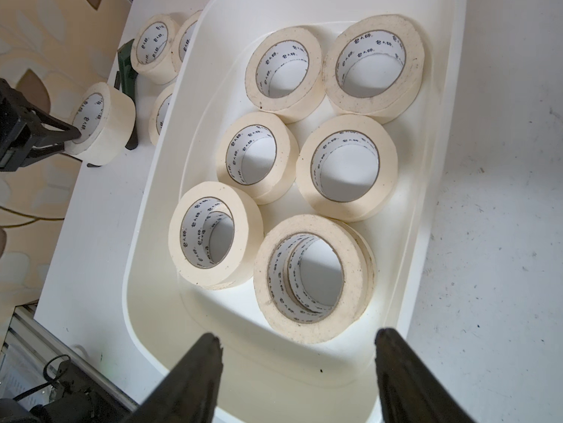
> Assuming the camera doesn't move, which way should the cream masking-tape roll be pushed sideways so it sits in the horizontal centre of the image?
Left.
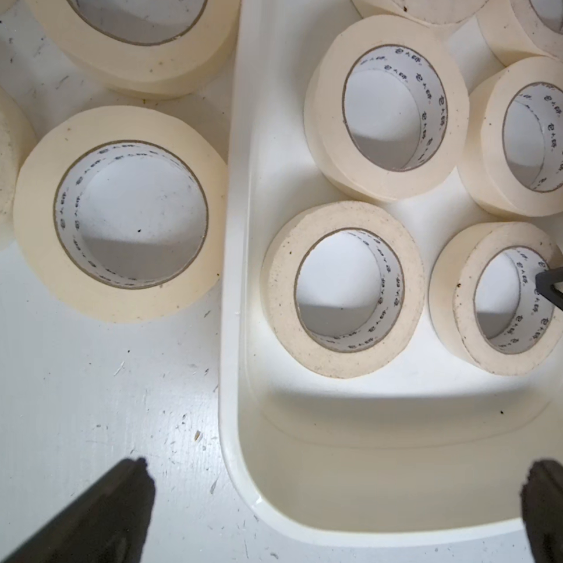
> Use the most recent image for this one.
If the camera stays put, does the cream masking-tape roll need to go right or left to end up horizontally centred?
Left.
